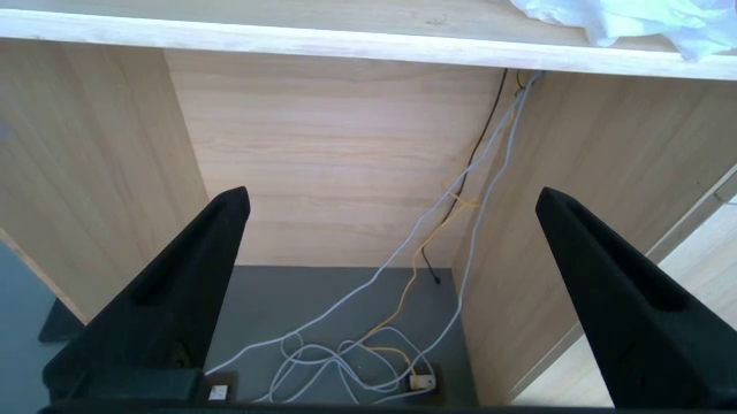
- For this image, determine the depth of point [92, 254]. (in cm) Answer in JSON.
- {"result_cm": 57.8}
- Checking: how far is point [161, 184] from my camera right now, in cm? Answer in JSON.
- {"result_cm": 77.9}
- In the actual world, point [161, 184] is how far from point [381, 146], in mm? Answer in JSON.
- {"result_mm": 487}
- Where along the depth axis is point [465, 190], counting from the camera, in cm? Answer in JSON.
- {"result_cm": 103.4}
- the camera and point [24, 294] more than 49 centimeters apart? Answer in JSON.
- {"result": true}
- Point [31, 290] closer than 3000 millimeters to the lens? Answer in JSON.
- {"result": true}
